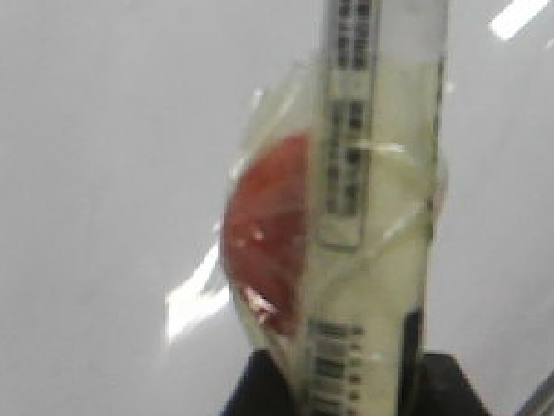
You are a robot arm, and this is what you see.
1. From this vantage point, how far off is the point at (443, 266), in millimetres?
219 mm.
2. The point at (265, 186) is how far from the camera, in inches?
4.4 in.
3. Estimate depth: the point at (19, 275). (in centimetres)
18.6 cm.
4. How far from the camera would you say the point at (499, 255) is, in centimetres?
22.5 cm.
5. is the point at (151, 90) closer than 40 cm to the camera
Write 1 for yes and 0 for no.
1
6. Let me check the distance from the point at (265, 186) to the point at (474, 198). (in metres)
0.123 m.
